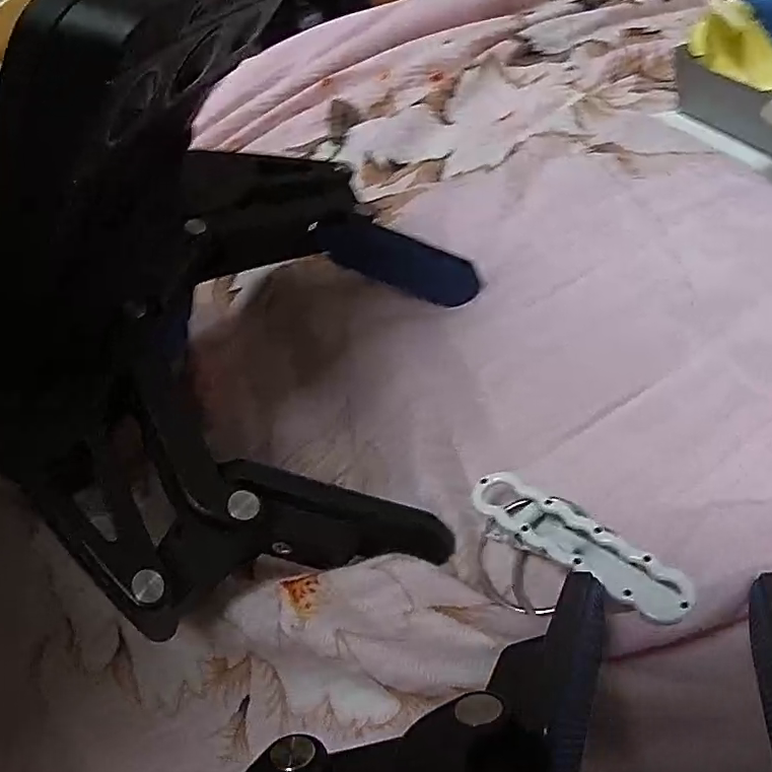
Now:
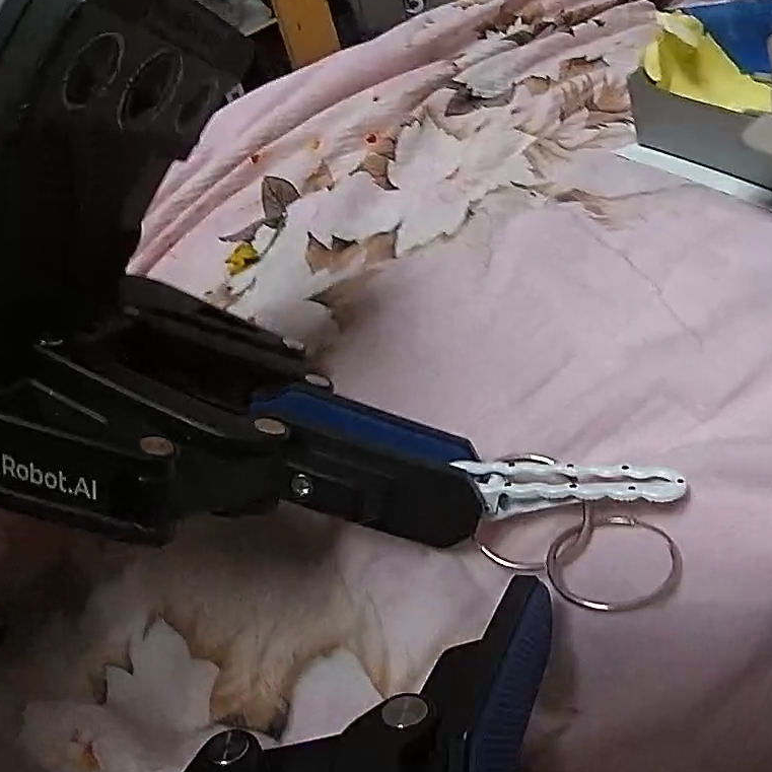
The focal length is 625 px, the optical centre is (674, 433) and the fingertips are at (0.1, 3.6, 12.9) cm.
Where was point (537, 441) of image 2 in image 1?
[534, 343]
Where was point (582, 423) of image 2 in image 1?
[576, 334]
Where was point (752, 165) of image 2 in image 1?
[771, 140]
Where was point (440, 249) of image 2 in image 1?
[481, 178]
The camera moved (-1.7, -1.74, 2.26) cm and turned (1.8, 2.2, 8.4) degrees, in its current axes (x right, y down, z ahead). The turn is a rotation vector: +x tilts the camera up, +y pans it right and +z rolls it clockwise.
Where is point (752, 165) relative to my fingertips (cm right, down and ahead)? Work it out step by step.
Same point in image 1: (771, 140)
Lens distortion: significant, but it mostly cancels in the depth
With the camera's turn undone = (771, 140) rotated by (-1.8, -2.2, -8.4) degrees = (704, 156)
Disparity in x = 704 - 752 = -48 px
Pixels from centre = 704 - 674 = 30 px
Depth = (focal length * move right - pixels from centre * move ahead) / disparity = (625 * (-1.7) - 30 * 2.26) / (-48) = (-1062.5 - 67.8) / (-48) = -1130.3 / (-48) = 23.5 cm
Right of the camera ≈ 3.1 cm
Down from the camera ≈ -10.8 cm
From the fingertips = (right, down, depth) - fingertips = (3.1, -10.8, 23.5) - (0.1, 3.6, 12.9) = (3.0, -14.4, 10.6) cm
Between the fingers? no
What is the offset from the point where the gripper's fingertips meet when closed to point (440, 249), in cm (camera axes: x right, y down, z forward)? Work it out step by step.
Same point in image 1: (481, 178)
Lens distortion: too large to triangulate
Estimated depth ≈ 22.7 cm
Right of the camera ≈ -9.2 cm
Down from the camera ≈ -7.3 cm
From the fingertips = (right, down, depth) - fingertips = (-9.2, -7.3, 22.7) - (0.1, 3.6, 12.9) = (-9.3, -10.9, 9.8) cm
Between the fingers? no
